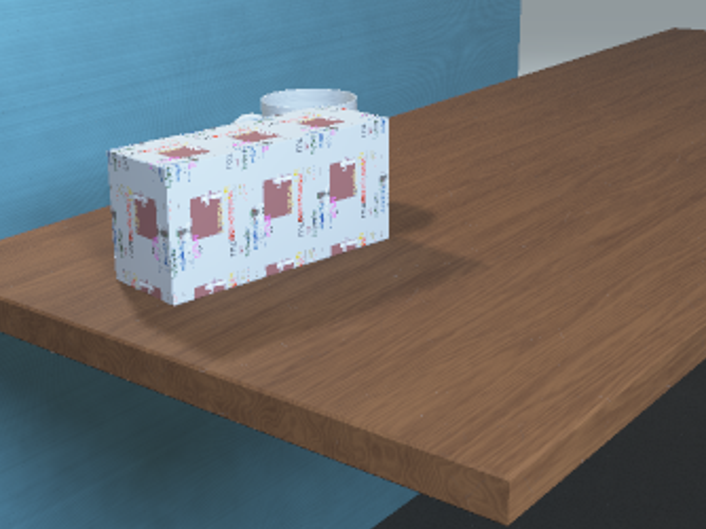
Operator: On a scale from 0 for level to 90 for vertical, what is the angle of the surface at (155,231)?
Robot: Around 90 deg
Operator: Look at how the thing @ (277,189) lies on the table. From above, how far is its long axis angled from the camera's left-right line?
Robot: Around 43 deg
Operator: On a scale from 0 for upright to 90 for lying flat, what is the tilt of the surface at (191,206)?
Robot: Around 0 deg
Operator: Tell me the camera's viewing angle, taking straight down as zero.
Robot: Around 70 deg
